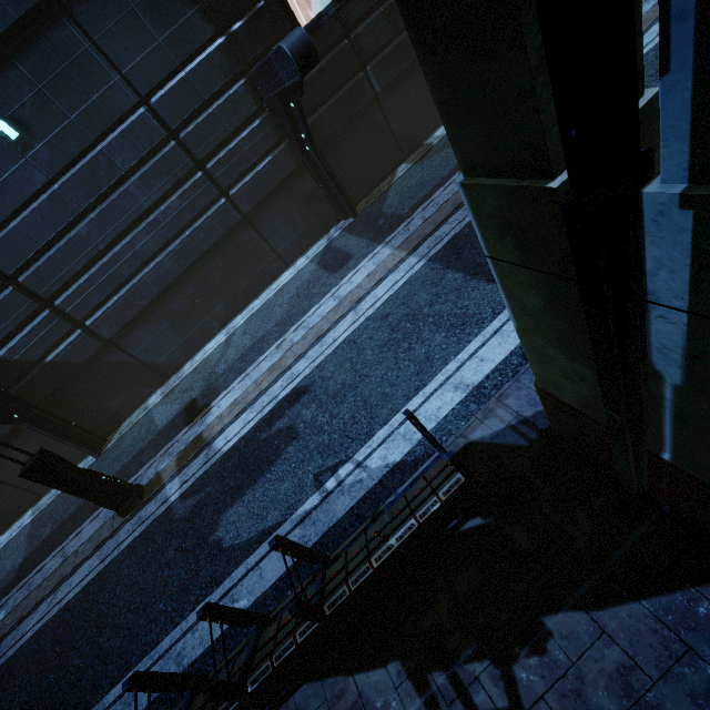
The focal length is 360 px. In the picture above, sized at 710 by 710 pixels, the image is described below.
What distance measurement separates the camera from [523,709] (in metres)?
3.29

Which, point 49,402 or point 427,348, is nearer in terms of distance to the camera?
point 427,348

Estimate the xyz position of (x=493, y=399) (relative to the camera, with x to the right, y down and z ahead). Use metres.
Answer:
(2.08, 0.68, 5.36)

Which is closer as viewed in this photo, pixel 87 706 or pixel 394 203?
pixel 87 706

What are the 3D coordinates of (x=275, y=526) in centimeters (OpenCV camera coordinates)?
(-137, 297, 615)

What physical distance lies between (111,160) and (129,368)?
639cm

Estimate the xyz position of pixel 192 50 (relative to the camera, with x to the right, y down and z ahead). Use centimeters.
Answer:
(-435, -815, 950)

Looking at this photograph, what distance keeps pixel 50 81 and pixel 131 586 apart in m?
11.8

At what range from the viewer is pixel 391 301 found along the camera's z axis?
832 cm

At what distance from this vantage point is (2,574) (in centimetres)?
1067

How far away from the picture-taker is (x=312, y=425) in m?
7.20

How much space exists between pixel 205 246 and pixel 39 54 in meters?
5.40

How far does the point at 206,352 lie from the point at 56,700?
8777 mm

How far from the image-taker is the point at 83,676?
6.46 meters

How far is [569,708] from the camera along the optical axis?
314cm

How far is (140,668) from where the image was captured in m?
5.89

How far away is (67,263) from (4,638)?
958 centimetres

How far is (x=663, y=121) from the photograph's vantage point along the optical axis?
1263 mm

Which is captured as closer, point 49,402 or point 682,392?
point 682,392

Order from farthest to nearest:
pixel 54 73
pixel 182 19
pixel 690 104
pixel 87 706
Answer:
1. pixel 182 19
2. pixel 54 73
3. pixel 87 706
4. pixel 690 104

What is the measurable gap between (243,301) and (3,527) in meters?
11.6

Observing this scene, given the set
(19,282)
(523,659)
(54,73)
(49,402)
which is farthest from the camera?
(49,402)

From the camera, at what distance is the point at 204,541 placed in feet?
22.5
